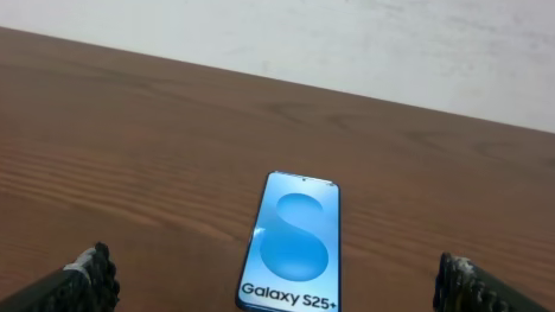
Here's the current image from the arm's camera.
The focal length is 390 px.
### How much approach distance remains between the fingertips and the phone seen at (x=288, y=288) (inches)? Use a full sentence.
The gripper's remaining advance to be level with the phone seen at (x=288, y=288) is 5.2 inches.

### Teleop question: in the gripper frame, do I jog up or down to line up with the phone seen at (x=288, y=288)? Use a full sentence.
To aim directly at the phone seen at (x=288, y=288), the end effector must shift, in its own frame, down.

